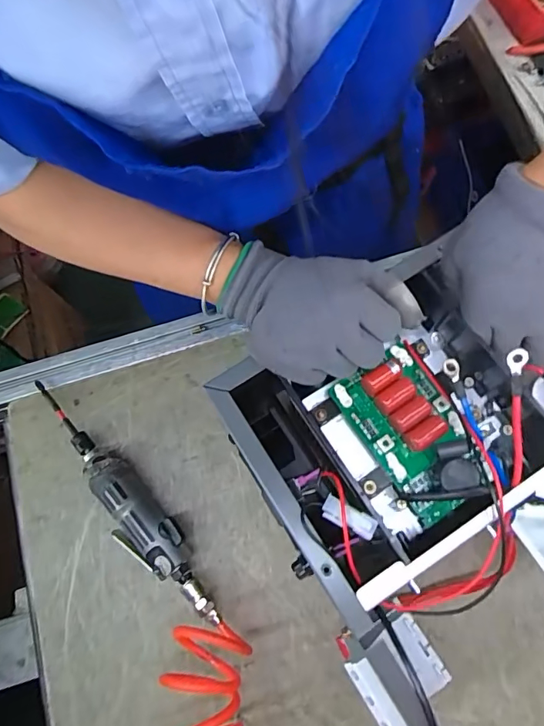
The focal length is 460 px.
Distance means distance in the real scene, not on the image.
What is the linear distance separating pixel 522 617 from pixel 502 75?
66.1 centimetres

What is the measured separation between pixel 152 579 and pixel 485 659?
0.343m

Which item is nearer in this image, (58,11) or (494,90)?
(58,11)

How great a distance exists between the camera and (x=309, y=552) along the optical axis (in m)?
0.300

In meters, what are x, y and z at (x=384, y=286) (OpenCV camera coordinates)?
(0.078, -0.054, 0.324)

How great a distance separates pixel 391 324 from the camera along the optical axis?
31.4cm

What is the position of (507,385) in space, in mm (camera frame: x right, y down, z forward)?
(183, 18, 361)

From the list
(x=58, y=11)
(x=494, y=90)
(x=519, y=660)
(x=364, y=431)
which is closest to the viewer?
(x=58, y=11)

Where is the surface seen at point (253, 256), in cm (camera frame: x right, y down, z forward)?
(-1.4, -7.8, 34.2)

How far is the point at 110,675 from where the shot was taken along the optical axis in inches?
18.39

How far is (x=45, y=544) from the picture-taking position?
1.660 ft

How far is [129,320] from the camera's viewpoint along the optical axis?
5.664 feet

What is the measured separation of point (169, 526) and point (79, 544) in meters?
0.115

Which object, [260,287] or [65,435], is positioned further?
[65,435]

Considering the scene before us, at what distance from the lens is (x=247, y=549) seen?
0.495m

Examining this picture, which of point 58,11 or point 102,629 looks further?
point 102,629

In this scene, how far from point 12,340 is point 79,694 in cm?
69.6

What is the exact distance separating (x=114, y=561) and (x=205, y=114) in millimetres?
454

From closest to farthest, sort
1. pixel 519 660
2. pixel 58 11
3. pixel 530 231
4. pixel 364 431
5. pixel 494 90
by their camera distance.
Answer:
pixel 58 11 < pixel 530 231 < pixel 364 431 < pixel 519 660 < pixel 494 90

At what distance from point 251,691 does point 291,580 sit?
108 mm

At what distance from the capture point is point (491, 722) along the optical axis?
1.447 ft

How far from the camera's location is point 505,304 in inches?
12.45

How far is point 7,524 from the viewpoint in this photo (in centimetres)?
102.8
